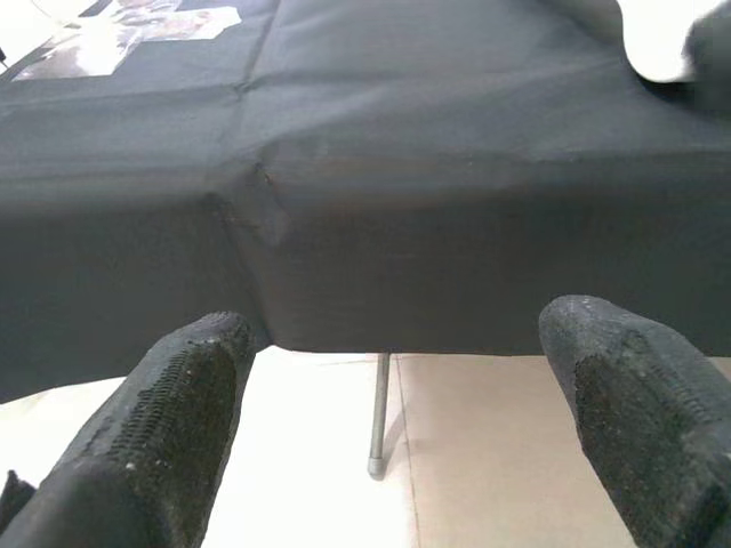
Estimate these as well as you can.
spatial distance the metal table leg near (377,411) to the hanging cloth near (377,251) ... 82.5cm
the metal table leg near (377,411) depth (from camera) ... 99.9cm
estimated depth of the hanging cloth near (377,251) ... 23.5cm
camera range to pixel (289,231) ... 23.5cm
